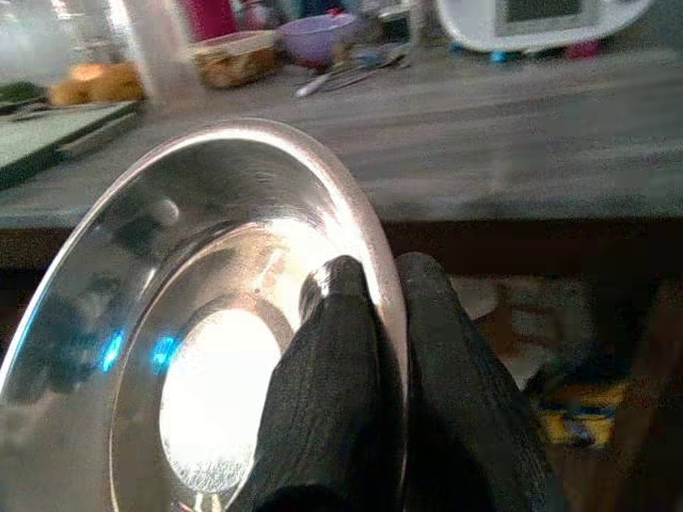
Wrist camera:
The estimated distance from the metal plate at (203, 330) to the point at (631, 175) is 27.2 centimetres.
Of the two, the point at (361, 208) and the metal plate at (203, 330), the farther is the metal plate at (203, 330).
A string stretched from the point at (151, 452) to the point at (410, 201) would measure 20.9 centimetres.
